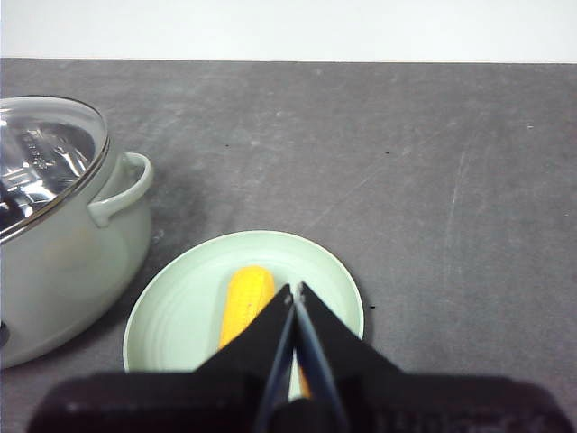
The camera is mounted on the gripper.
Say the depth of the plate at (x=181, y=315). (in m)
That's 0.374 m.
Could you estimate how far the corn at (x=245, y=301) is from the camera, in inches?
Roughly 13.3 in from the viewpoint.
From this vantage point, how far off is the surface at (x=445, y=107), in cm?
Roughly 61.4 cm.
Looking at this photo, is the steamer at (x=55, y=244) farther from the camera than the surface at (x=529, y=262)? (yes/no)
no
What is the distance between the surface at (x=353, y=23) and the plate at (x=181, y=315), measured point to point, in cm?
roughly 58.6 cm
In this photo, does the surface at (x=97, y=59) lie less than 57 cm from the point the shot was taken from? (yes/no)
no
